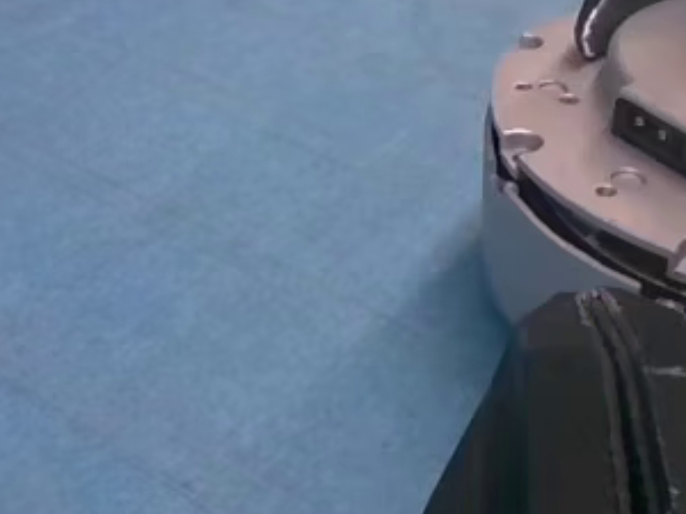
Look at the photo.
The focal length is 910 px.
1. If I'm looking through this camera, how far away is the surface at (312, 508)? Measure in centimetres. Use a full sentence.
The distance between the lens and the surface at (312, 508) is 13.6 cm.
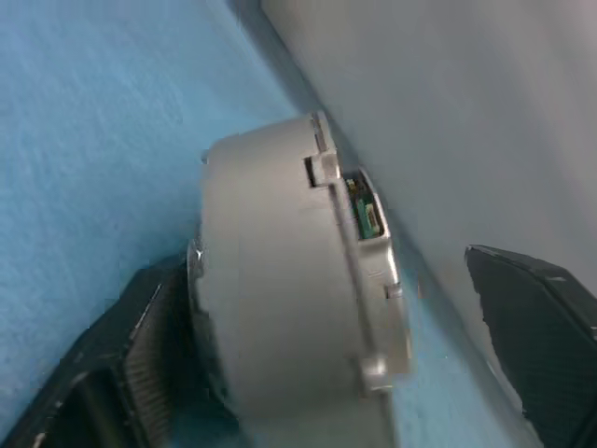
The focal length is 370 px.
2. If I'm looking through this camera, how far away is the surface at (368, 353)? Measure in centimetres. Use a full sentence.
The distance between the lens and the surface at (368, 353) is 6.8 cm.
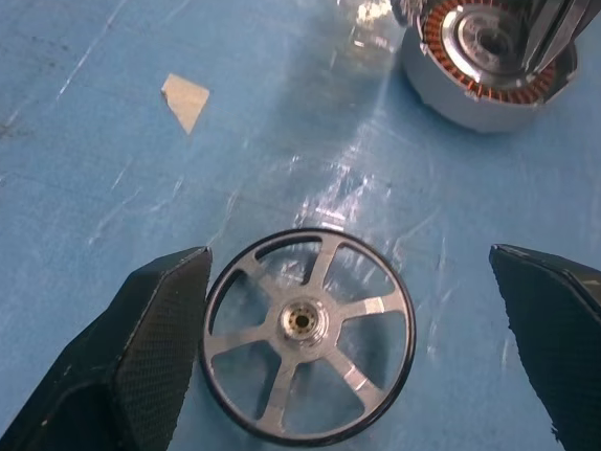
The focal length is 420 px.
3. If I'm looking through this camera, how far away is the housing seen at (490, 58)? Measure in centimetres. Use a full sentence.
The distance between the lens and the housing seen at (490, 58) is 21.2 cm.
